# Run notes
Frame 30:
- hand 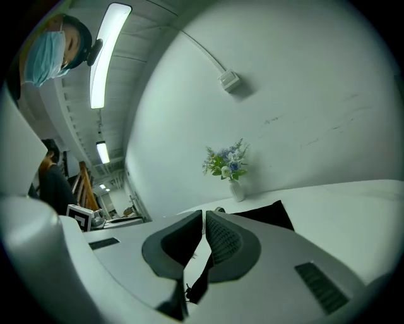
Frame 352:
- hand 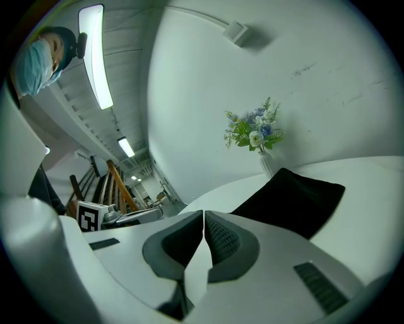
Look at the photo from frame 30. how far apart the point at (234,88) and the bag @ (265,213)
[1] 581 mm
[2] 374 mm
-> [1] 581 mm
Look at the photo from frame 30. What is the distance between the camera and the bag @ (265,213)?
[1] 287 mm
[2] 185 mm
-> [1] 287 mm
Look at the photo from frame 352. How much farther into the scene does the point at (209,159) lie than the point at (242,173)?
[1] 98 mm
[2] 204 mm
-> [2] 204 mm
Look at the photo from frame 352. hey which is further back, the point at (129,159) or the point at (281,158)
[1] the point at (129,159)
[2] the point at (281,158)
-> [1] the point at (129,159)
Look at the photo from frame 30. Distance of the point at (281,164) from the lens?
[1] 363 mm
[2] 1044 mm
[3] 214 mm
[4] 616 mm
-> [1] 363 mm
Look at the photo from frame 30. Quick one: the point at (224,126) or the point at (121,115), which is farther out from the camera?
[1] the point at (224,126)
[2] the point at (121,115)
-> [2] the point at (121,115)
